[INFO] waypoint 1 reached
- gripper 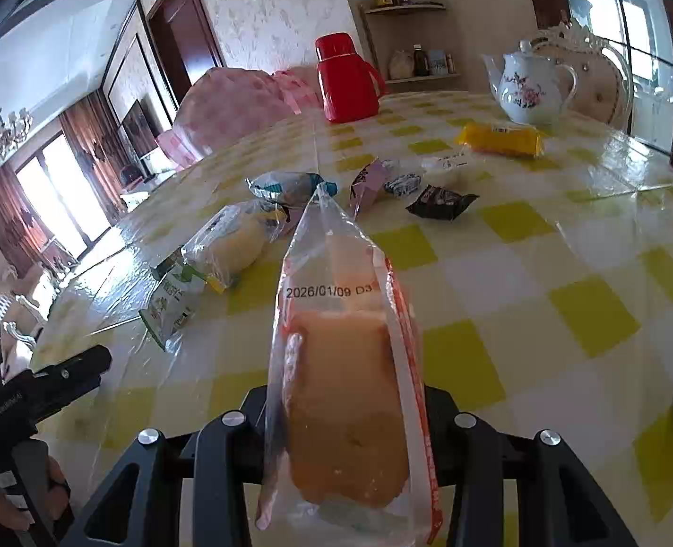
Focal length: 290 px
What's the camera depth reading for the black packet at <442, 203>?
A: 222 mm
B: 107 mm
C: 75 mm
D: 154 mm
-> A
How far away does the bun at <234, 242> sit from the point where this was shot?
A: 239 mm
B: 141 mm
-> A
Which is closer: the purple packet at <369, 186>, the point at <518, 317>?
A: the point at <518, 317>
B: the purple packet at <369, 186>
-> A
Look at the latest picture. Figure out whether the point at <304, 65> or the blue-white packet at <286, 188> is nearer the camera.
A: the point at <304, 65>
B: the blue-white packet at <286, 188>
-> B
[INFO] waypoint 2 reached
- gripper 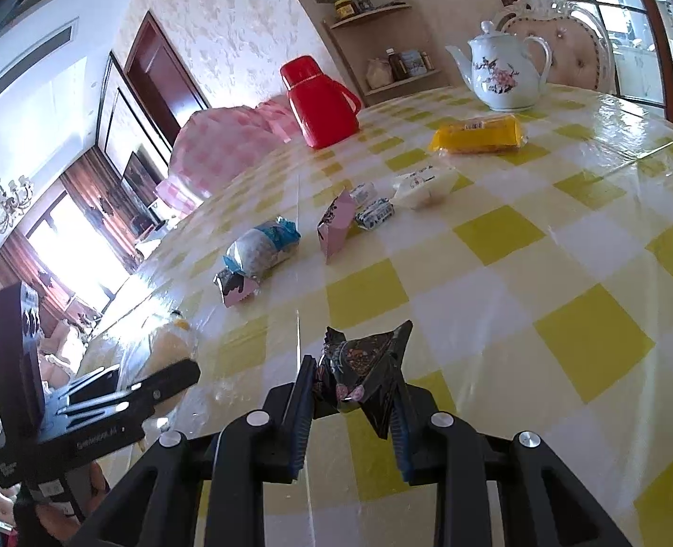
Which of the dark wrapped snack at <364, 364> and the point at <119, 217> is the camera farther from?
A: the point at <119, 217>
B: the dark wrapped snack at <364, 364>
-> A
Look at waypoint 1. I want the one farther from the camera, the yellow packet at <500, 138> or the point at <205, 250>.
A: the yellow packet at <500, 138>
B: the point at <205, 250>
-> A
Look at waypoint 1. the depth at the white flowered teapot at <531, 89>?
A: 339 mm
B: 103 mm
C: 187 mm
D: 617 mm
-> A
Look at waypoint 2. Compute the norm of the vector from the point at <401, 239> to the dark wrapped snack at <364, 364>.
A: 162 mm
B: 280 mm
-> A
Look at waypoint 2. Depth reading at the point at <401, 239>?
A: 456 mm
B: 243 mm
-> B
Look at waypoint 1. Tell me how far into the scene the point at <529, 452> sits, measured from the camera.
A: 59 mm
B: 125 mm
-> A
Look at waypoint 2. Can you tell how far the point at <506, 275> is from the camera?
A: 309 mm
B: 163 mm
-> B
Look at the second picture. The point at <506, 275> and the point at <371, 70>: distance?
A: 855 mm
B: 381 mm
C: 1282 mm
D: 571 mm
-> C
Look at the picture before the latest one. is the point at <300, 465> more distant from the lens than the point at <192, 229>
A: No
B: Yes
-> A
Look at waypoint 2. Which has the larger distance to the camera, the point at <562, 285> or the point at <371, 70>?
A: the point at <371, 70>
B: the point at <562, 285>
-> A
